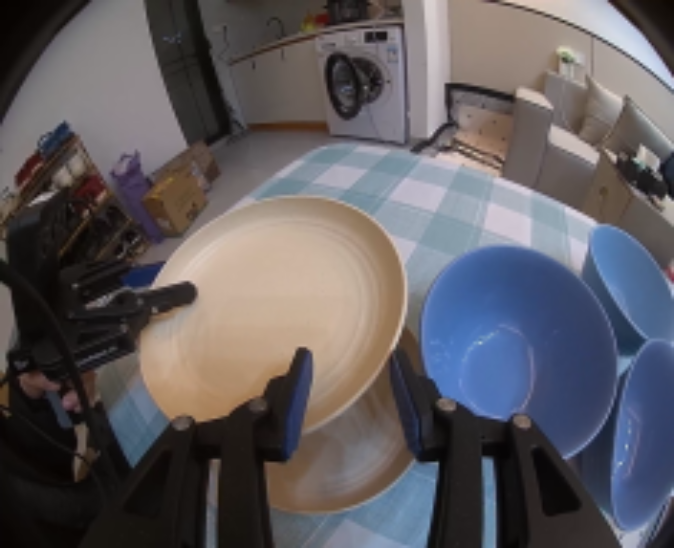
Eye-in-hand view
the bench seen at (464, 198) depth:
0.360 meters
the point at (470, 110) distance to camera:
1.421 meters
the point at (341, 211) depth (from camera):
0.191 meters
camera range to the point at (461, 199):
0.360 meters
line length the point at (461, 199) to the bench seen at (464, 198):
0.005 meters
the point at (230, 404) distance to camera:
0.137 meters
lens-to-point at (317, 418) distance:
0.120 meters
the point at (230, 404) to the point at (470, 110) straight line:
2.156 meters
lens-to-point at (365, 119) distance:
1.451 meters
